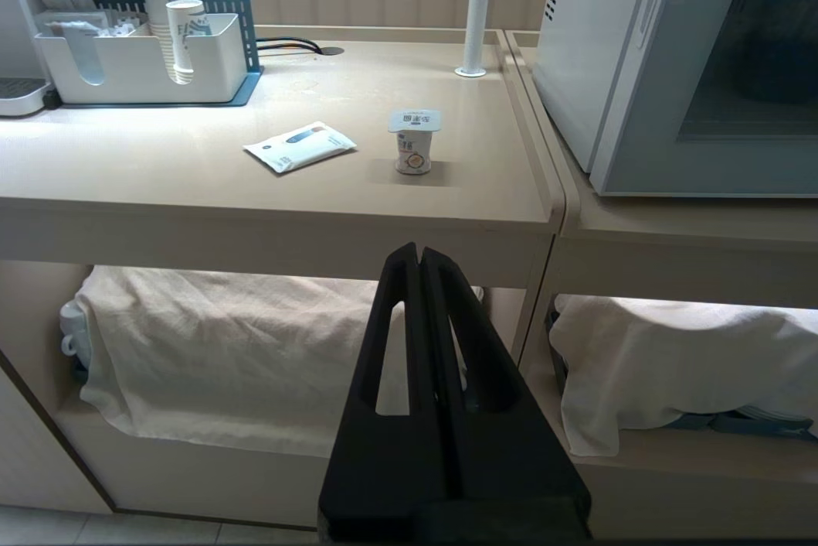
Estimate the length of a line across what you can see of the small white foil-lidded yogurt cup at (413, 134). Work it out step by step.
Physical span ≈ 7.9 cm
Edge pixels: (411, 174), (415, 109)
Span in pixels = √((415 − 411)² + (174 − 109)²) = 65 px
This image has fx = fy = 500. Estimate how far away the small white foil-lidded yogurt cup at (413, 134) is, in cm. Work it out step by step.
Depth = focal length × physical span / span in pixels = 500 × 7.9 / 65 = 60.8 cm
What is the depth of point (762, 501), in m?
0.89
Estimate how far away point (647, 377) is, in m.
0.83
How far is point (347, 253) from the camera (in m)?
0.60
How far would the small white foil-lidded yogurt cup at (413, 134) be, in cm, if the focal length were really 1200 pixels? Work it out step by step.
Depth = focal length × physical span / span in pixels = 1200 × 7.9 / 65 = 145.8 cm
